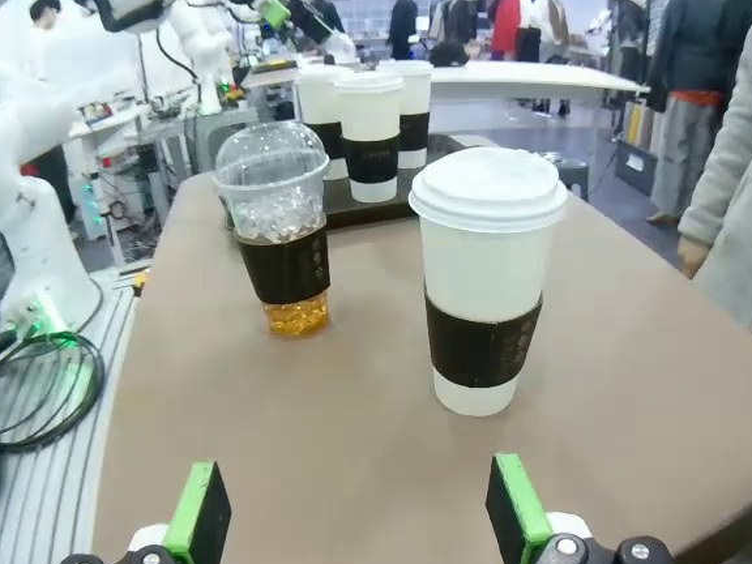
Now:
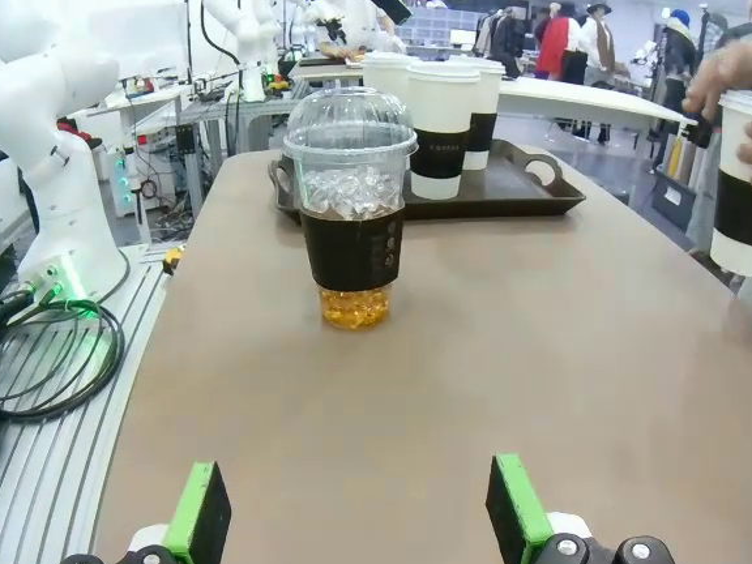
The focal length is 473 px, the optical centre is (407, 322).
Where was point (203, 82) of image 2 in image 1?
[160, 100]
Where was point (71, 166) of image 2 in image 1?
[38, 209]
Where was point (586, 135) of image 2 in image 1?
[546, 109]
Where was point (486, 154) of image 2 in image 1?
[423, 152]
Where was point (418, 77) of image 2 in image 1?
[344, 91]
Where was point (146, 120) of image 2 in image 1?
[109, 143]
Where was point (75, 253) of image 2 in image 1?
[50, 289]
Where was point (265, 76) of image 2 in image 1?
[221, 87]
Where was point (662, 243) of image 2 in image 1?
[597, 220]
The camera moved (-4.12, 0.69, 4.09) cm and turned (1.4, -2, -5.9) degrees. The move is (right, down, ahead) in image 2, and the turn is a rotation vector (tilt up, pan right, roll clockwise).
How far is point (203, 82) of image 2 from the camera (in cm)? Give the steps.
Same point in image 1: (160, 100)
Lens distortion: too large to triangulate
Depth ≈ 217.6 cm
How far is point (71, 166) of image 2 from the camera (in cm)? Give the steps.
Same point in image 1: (38, 209)
Lens distortion: too large to triangulate
Depth ≈ 52.1 cm
